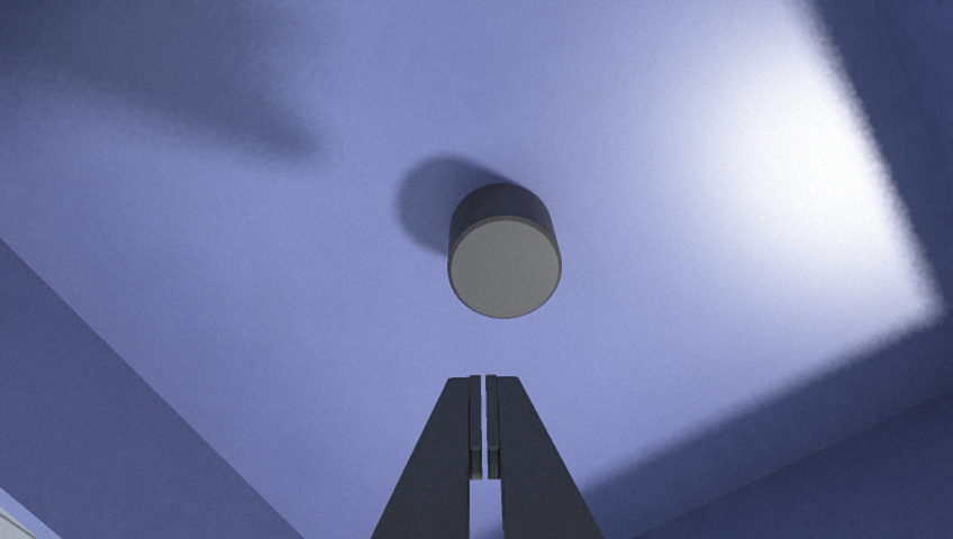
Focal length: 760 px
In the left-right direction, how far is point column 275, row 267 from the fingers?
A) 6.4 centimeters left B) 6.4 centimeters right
A) 6.4 centimeters left
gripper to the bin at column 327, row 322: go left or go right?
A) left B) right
A) left
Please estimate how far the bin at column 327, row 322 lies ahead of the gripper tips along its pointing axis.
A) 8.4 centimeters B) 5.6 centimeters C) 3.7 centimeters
A) 8.4 centimeters
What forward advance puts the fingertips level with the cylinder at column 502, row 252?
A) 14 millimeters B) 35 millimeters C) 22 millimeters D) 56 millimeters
D) 56 millimeters
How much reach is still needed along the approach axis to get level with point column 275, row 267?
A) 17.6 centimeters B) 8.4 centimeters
B) 8.4 centimeters
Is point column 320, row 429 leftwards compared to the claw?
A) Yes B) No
A) Yes
